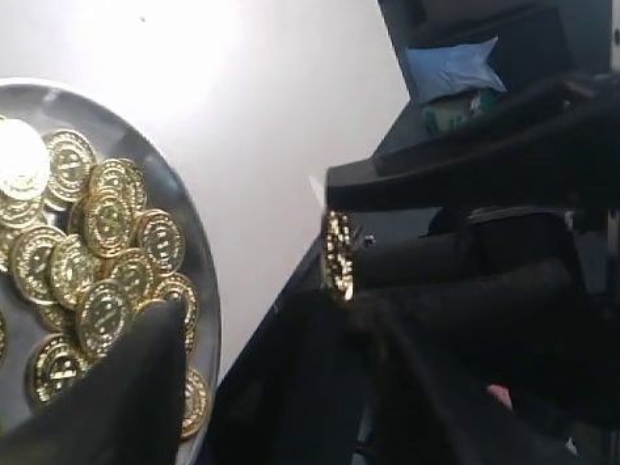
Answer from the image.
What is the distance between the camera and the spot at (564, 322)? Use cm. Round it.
20 cm
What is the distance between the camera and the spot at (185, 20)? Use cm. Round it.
42 cm
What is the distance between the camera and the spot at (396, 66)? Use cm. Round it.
86 cm
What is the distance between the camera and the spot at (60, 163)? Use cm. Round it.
29 cm
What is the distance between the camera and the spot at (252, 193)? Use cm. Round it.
45 cm
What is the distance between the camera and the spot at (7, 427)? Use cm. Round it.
25 cm
